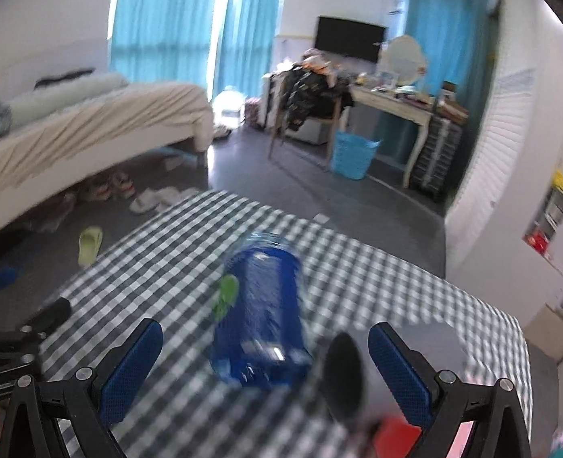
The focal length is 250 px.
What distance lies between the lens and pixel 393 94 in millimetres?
1765

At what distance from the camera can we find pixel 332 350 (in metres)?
0.168

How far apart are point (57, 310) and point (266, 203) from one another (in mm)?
1289

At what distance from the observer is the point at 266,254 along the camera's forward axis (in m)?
0.184

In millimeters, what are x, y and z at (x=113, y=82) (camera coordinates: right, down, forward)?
(-1269, -1186, 1352)

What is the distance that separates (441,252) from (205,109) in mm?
1718

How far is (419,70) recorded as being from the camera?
1.698m

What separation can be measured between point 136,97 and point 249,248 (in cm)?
128.6

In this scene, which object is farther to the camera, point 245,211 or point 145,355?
point 245,211

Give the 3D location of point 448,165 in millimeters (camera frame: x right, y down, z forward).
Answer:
(1393, -554, 1683)

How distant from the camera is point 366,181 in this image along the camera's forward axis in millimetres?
1902

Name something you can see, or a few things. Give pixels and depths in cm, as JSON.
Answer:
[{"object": "checked tablecloth", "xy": [186, 403], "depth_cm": 13.8}, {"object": "blue-labelled plastic bottle", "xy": [263, 322], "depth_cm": 14.3}]

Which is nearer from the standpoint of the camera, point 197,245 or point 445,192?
point 197,245

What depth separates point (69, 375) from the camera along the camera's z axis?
0.396ft

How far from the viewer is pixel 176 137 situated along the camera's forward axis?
1.331 m

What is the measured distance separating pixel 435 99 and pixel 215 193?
2284 mm

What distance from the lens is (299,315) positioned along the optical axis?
15.4cm

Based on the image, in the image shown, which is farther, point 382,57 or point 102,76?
point 382,57
